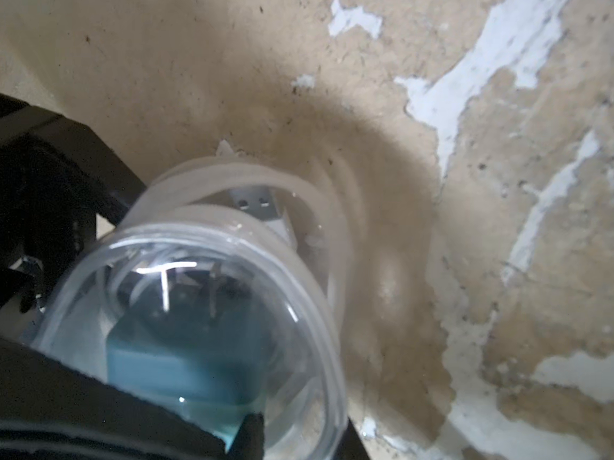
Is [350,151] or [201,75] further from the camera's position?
[201,75]

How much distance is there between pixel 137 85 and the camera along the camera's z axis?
5.72 inches

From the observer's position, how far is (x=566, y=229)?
0.082m

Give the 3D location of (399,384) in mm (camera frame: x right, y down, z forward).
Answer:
(27, 42, 106)

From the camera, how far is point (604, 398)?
0.270 feet

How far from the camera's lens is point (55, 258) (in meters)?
0.115

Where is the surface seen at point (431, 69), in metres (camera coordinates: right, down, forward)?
(0.031, -0.037, 0.090)

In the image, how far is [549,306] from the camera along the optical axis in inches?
3.35

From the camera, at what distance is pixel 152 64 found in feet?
0.457

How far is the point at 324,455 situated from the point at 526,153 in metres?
0.081

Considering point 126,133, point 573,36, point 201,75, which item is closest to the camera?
point 573,36

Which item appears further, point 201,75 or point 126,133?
point 126,133

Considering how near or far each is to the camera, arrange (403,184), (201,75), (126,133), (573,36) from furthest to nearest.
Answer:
1. (126,133)
2. (201,75)
3. (403,184)
4. (573,36)

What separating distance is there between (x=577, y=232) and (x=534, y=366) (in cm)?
3.1

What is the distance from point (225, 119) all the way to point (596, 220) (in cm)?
10.6

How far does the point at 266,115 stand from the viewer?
11.6 cm

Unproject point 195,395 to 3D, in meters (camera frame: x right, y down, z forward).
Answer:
(-0.028, 0.039, 0.090)

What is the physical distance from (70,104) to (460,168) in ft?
0.589

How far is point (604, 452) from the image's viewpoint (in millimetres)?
84

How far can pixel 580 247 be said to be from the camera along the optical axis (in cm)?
8.1

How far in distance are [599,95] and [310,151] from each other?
0.068 meters

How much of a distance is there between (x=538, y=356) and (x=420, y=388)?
3.1 centimetres
